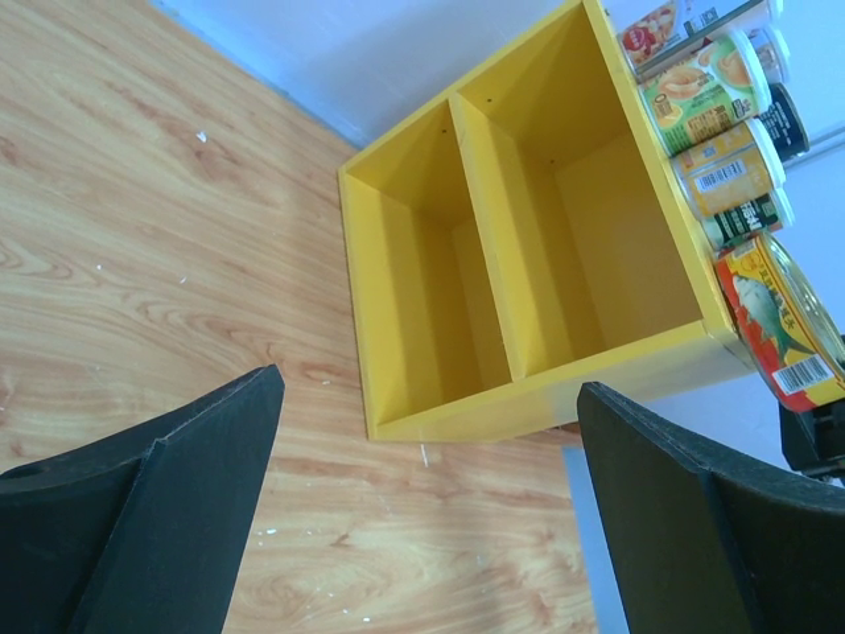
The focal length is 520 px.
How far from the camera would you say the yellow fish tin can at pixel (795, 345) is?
I'd estimate 14.3 in.
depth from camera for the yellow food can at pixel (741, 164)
16.9 in from the camera.
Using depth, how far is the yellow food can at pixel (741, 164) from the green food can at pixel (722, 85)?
Around 2.7 in, point to point.
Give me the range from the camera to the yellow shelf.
About 22.0 in.
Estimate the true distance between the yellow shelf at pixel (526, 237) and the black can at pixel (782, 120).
Roughly 10.3 in.
